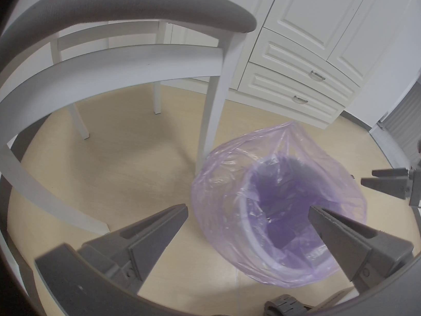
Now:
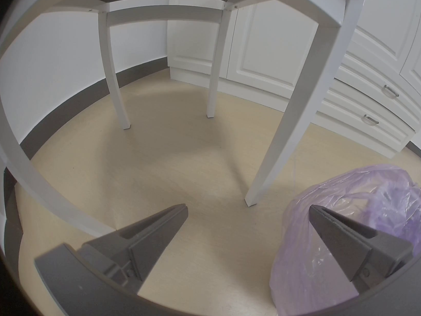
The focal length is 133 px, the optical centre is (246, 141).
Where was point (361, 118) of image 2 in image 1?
[291, 98]
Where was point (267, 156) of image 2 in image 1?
[199, 144]
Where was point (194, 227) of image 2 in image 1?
[162, 203]
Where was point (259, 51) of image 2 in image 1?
hidden
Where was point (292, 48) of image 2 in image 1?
hidden
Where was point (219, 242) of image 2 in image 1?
hidden
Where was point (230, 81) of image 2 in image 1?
hidden
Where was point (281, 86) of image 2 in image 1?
hidden
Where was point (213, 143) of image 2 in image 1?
[163, 136]
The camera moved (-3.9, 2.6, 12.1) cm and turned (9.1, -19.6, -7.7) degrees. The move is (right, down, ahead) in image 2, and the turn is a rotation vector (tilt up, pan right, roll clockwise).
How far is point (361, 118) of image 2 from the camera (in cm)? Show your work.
Same point in image 1: (291, 98)
Lens distortion: too large to triangulate
Estimated depth ~ 56.6 cm
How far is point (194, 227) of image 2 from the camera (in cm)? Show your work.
Same point in image 1: (162, 203)
Lens distortion: too large to triangulate
Estimated depth ~ 23.9 cm
